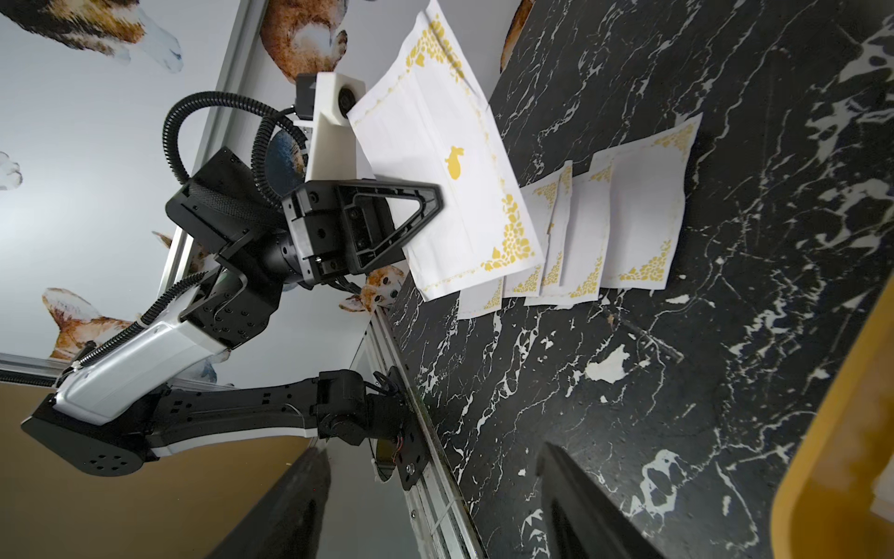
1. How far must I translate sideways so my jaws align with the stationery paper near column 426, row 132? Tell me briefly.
Maybe 6 mm left.
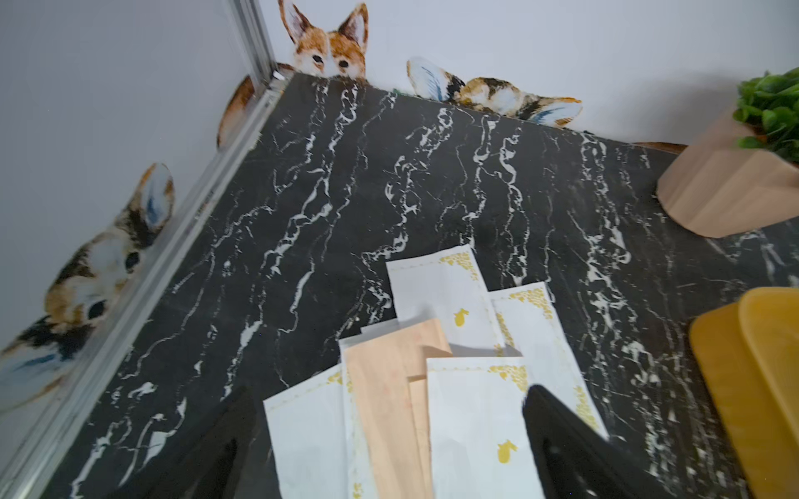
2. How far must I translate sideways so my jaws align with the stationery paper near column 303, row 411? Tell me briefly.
Maybe 82 mm left.
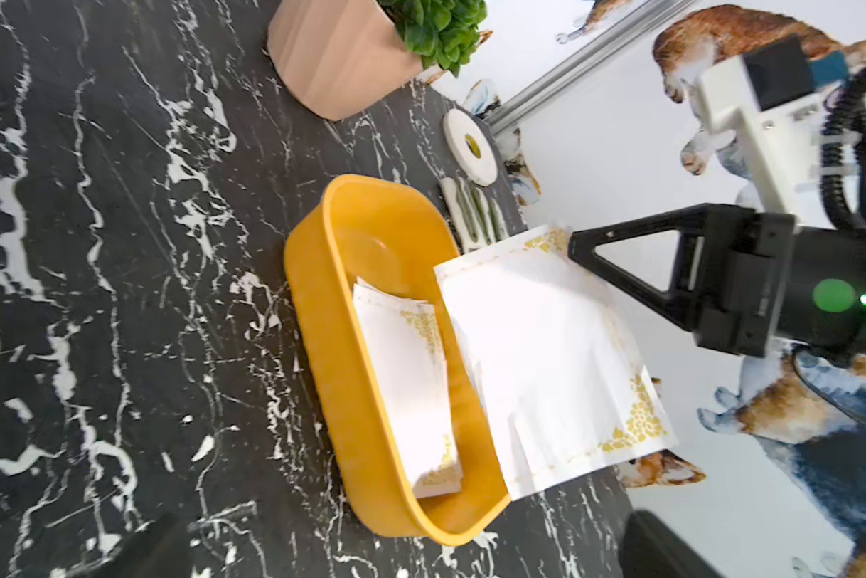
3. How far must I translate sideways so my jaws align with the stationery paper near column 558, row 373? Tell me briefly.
Maybe 90 mm right.
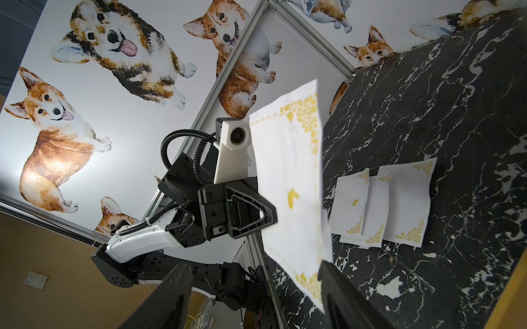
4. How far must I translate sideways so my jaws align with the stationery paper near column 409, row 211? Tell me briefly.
Maybe 249 mm right.
